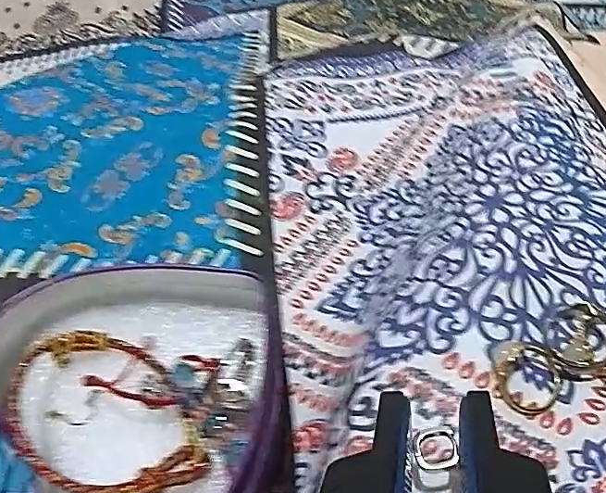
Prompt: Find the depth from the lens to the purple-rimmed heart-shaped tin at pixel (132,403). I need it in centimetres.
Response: 15.7 centimetres.

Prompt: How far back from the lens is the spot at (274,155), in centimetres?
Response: 25.9 centimetres.

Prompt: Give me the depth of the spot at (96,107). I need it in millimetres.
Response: 297 millimetres.

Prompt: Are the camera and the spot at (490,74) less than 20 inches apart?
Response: Yes.

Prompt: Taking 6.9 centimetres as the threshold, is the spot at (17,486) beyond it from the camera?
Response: Yes.

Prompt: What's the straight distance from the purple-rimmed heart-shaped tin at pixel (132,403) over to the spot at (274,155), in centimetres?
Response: 13.8 centimetres.

